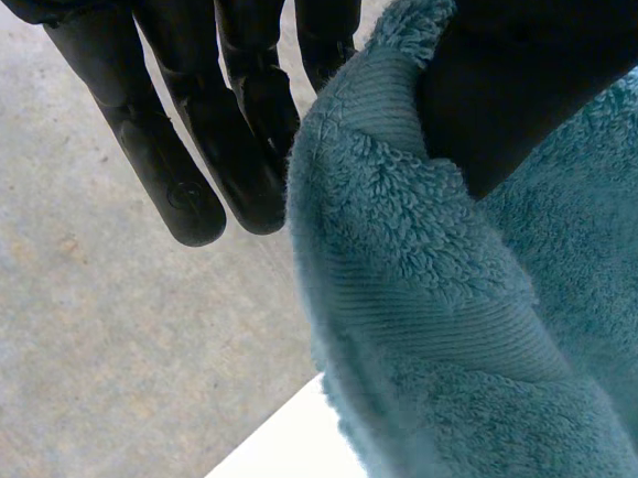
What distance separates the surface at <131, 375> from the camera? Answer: 647 mm.
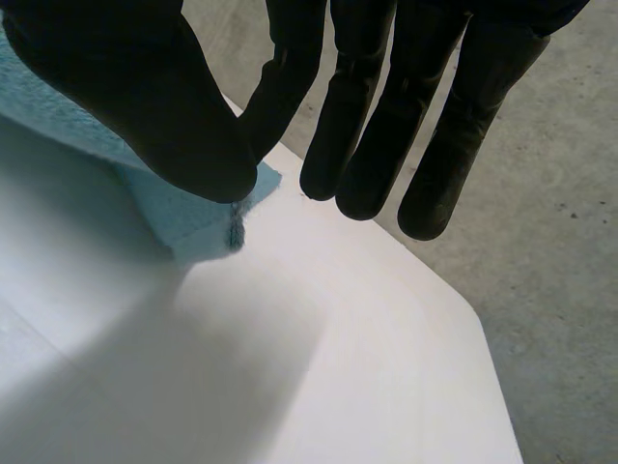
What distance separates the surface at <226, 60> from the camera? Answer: 666 mm.
